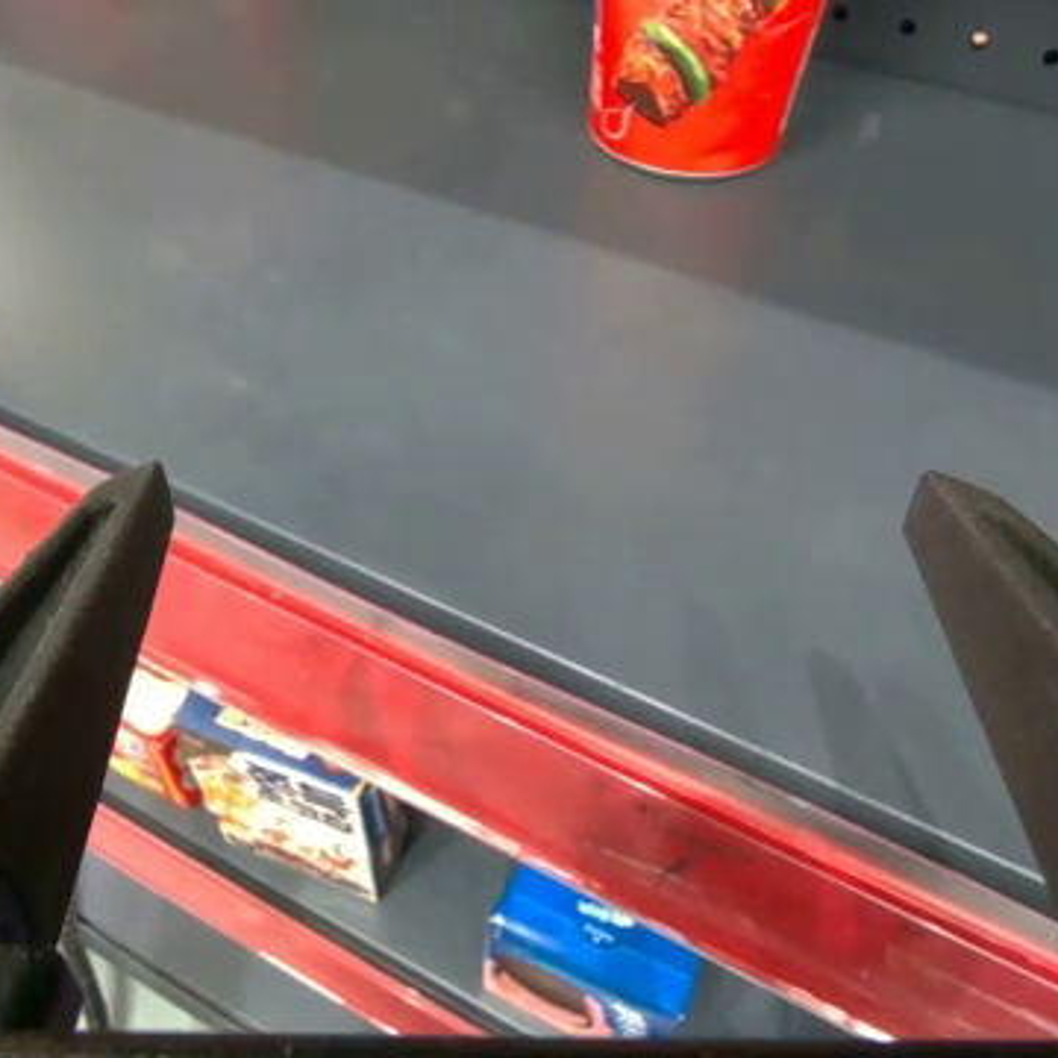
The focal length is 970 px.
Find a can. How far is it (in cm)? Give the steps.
Position in the image: (700, 60)
Edges: (592, 89), (794, 89)
Apparent size = 794 − 592 = 202 px
Real size ≈ 6.7 cm
Depth = focal length × real size ÷ apparent size = 970 × 6.7 ÷ 202 = 32.2 cm
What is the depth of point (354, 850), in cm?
54.3
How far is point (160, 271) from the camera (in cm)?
29.9
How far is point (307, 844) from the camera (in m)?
0.56
